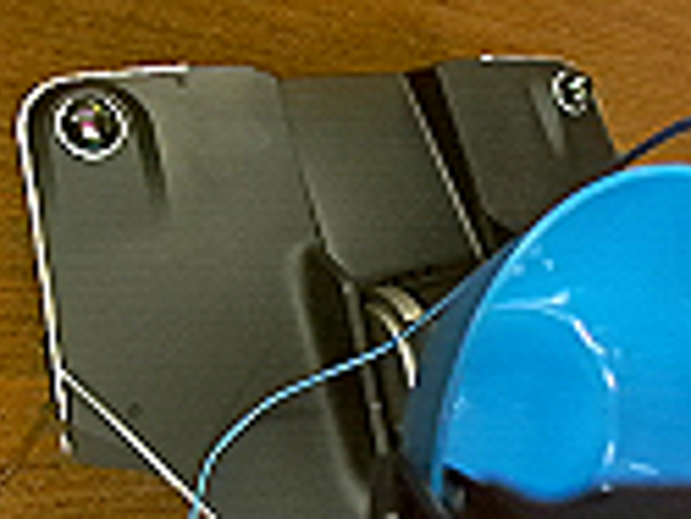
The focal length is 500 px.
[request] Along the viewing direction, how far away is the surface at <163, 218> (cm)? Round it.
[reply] Close to 42 cm.
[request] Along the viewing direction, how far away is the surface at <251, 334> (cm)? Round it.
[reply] Close to 41 cm.
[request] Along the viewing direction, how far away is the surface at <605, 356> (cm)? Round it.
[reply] Close to 21 cm.
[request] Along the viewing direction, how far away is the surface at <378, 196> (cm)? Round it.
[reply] Close to 53 cm.
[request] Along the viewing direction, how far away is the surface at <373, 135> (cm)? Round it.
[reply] Close to 56 cm.
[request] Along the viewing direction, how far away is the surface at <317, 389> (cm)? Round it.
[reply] Close to 43 cm.
